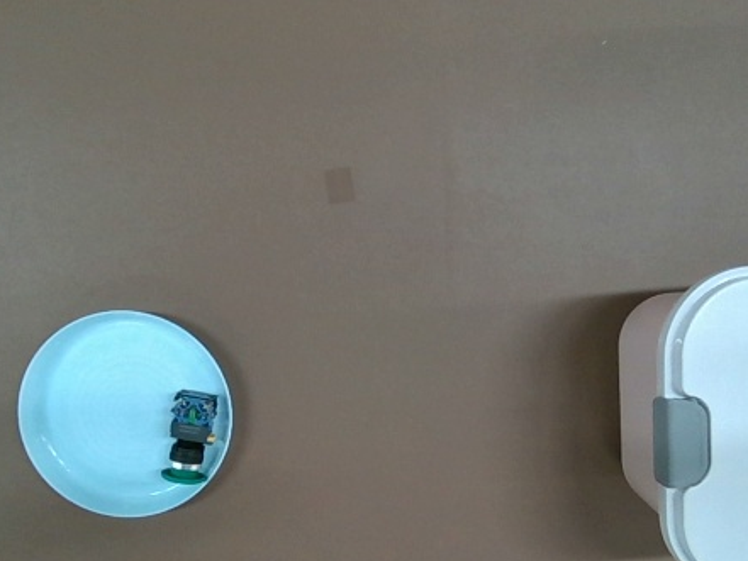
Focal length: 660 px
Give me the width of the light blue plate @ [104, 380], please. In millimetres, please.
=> 184 mm
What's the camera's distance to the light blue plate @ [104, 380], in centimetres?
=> 58.4 cm
